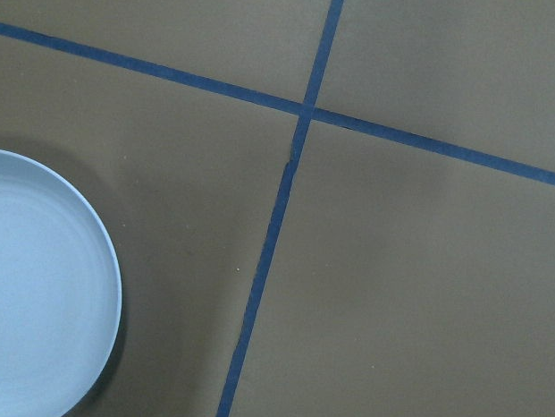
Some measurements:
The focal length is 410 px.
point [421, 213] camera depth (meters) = 0.34
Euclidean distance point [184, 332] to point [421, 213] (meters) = 0.22
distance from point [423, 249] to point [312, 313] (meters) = 0.11
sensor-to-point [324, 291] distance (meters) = 0.34
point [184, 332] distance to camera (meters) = 0.34
